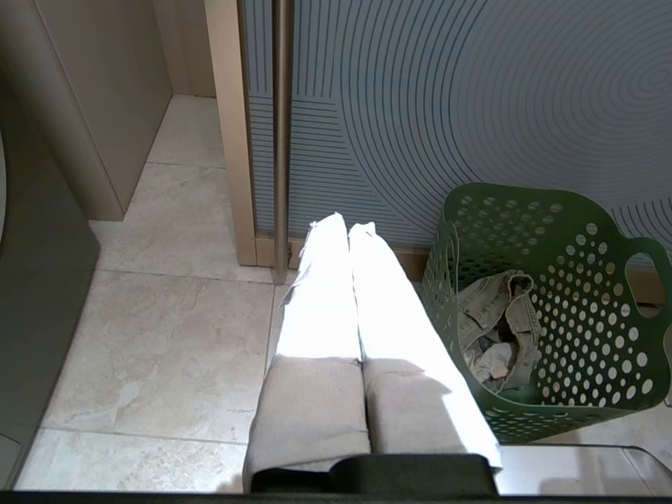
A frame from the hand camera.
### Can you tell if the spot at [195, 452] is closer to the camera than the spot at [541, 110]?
No

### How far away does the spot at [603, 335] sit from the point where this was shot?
Close to 29.6 inches.

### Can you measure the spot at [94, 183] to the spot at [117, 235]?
6.1 inches

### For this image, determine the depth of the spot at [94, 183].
Depth: 38.3 inches.

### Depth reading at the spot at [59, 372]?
The spot at [59, 372] sits about 33.8 inches away.

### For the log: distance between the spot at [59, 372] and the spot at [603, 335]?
~39.0 inches

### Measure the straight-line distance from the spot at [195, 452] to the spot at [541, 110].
About 31.9 inches apart.

